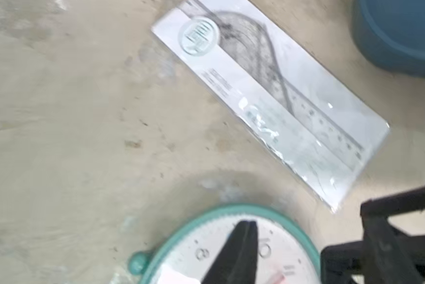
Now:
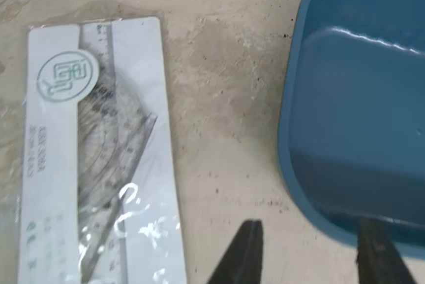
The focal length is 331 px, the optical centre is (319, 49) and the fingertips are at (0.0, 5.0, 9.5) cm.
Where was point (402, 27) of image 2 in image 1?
out of view
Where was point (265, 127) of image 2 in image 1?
[341, 14]
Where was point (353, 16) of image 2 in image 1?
out of view
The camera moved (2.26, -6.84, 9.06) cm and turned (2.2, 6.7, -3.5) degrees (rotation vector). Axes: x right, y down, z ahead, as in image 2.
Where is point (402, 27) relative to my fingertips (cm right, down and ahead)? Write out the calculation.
Match in image 1: out of view, so can't triangulate
Depth by eye ≈ 27.6 cm
Right of the camera = (x − centre x) × depth / focal length = (402 − 319) × 27.6 / 331 = 6.9 cm
Down from the camera = (y − centre y) × depth / focal length = (27 − 49) × 27.6 / 331 = -1.8 cm
Offset = (right, down, depth) − fingertips = (6.9, -1.8, 27.6) − (0.0, 5.0, 9.5) = (6.9, -6.8, 18.1) cm
Would the fingertips close on that exact spot? no
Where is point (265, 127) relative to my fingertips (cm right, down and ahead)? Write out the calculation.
Match in image 1: (341, 14)
Lens distortion: small, but non-square pixels can throw off triangulation
Depth by eye ≈ 22.8 cm
Right of the camera ≈ -3.7 cm
Down from the camera ≈ 5.0 cm
Offset = (right, down, depth) − fingertips = (-3.7, 5.0, 22.8) − (0.0, 5.0, 9.5) = (-3.7, 0.0, 13.3) cm
Would the fingertips close on that exact spot? no
